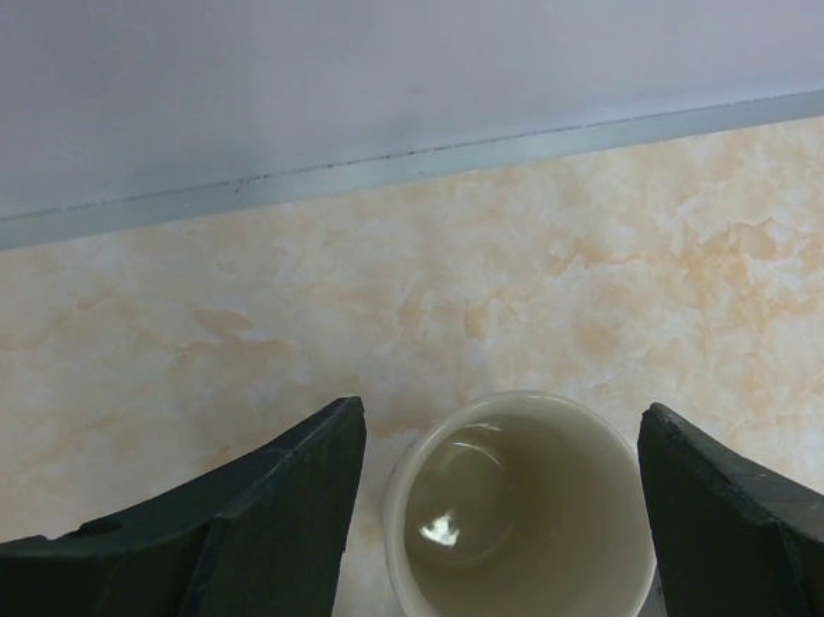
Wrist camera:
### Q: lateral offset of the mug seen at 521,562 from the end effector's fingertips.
1.3 cm right

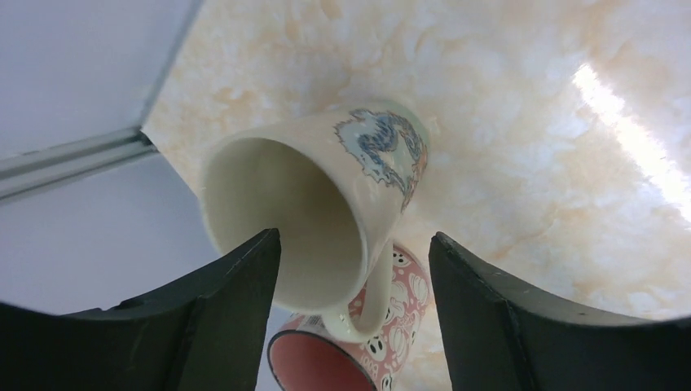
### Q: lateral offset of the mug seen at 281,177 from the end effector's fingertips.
4.3 cm left

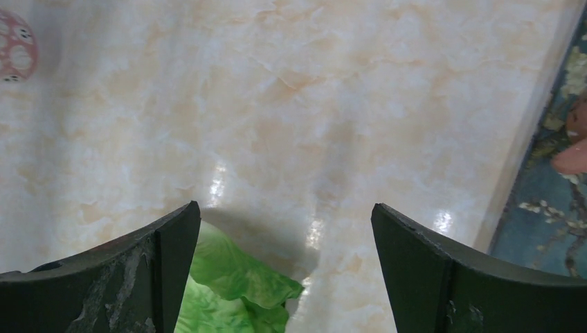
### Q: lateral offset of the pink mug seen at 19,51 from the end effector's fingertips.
32.6 cm left

